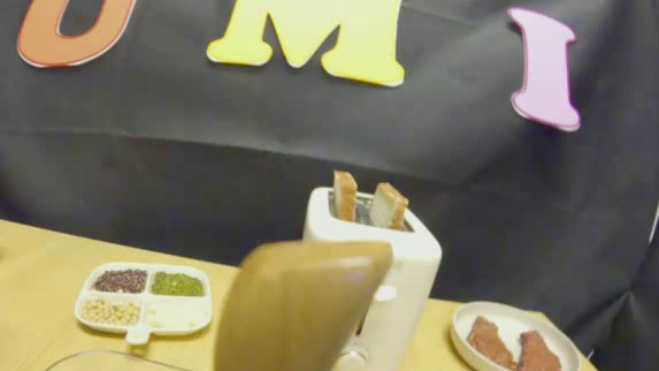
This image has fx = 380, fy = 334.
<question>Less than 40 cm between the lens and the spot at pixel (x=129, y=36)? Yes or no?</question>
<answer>no</answer>
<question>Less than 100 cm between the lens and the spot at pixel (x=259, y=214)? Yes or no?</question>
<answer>yes</answer>
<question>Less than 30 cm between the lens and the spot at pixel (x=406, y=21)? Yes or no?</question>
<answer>no</answer>
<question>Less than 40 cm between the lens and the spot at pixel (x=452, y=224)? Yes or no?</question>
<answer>no</answer>
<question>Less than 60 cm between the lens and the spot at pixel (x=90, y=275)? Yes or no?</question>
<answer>yes</answer>
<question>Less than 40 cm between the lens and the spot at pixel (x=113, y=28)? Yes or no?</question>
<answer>no</answer>
